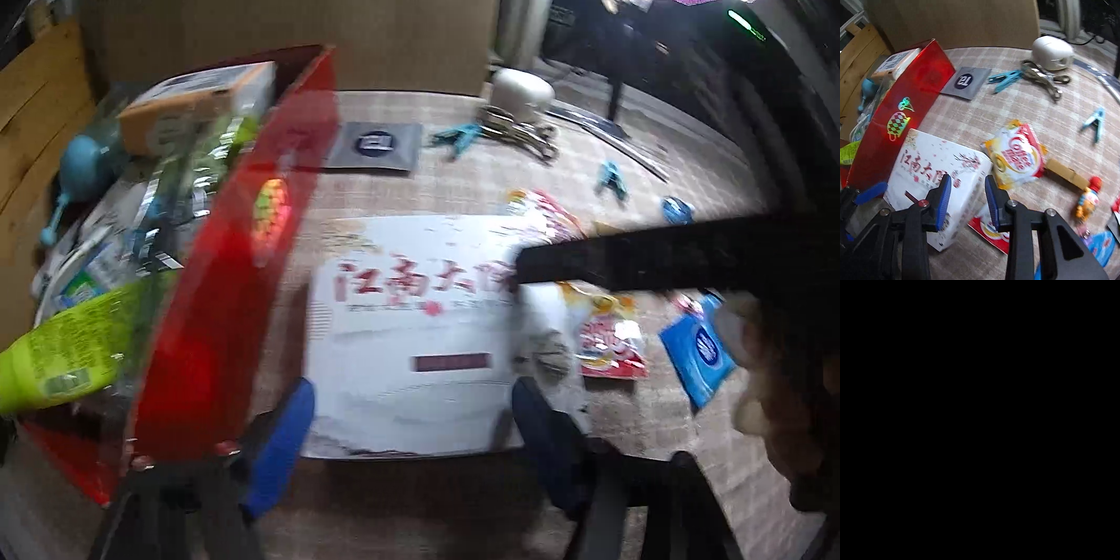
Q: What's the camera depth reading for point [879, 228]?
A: approx. 4.6cm
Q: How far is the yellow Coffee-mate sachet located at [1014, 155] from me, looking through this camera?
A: approx. 14.2cm
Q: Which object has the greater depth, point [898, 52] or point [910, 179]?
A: point [898, 52]
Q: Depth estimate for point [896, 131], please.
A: approx. 18.0cm
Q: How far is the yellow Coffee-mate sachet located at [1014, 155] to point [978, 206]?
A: approx. 7.3cm
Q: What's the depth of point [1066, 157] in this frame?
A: approx. 13.1cm
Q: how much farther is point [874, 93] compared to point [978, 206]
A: approx. 11.0cm
